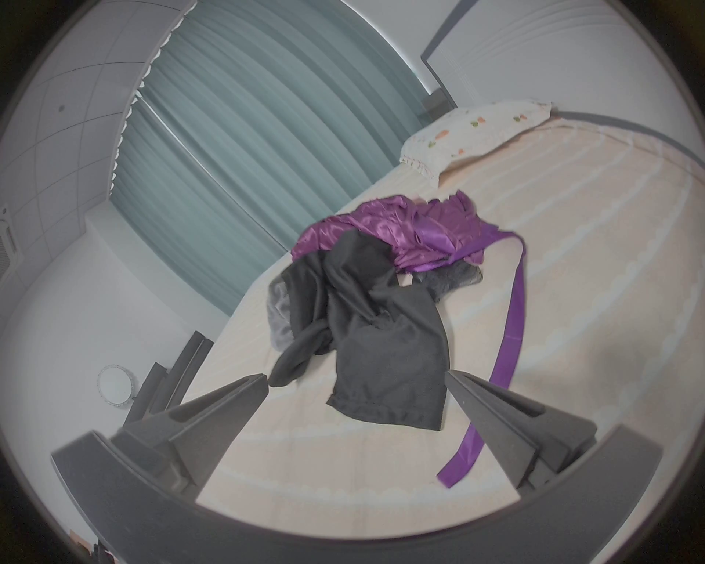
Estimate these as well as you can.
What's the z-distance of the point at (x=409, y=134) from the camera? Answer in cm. 112.6 cm
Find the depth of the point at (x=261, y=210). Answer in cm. 151.3 cm
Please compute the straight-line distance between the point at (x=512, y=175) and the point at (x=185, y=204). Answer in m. 2.411 m
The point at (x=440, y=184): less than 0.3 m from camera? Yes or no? no
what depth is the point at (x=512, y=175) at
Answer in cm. 26.8 cm
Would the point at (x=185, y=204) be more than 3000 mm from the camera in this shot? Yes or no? no
